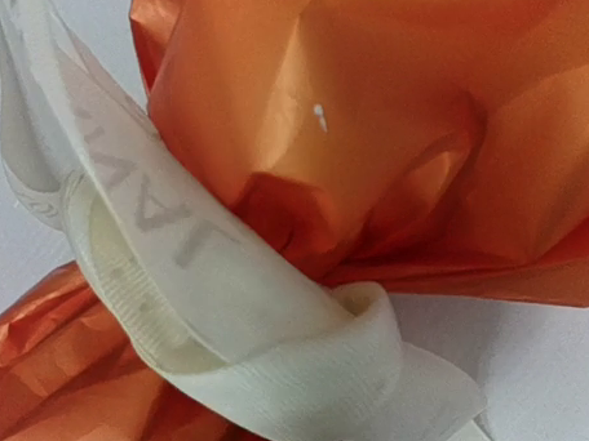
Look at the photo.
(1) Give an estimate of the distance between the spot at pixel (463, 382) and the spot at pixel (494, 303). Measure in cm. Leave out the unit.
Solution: 3.0
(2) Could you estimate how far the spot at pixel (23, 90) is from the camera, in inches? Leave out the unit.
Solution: 5.6
